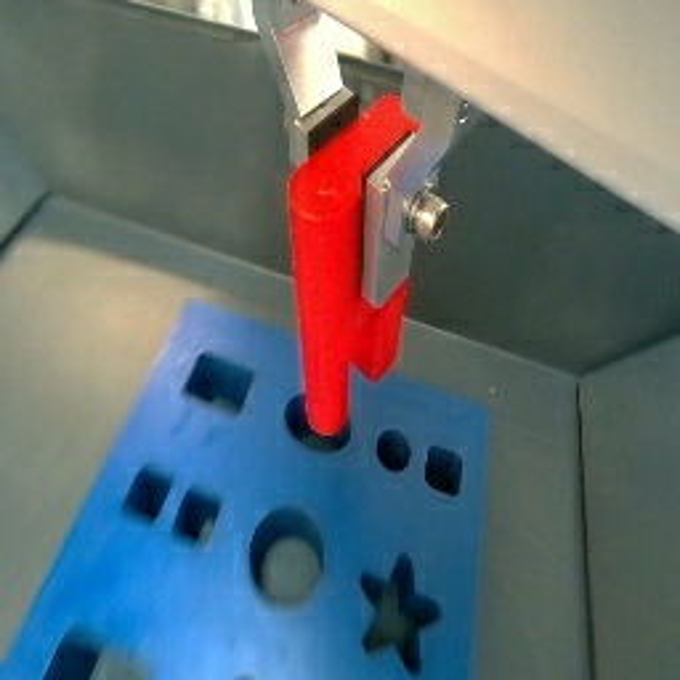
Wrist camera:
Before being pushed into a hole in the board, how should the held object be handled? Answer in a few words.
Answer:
Keep it upright and align it first.
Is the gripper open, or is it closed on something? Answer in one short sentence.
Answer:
The gripper is closed on a red object.
Between pixel (261, 463) and pixel (521, 25), which is nearer the lens?
Answer:
pixel (521, 25)
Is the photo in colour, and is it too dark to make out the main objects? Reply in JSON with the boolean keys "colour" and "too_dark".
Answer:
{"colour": true, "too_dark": false}
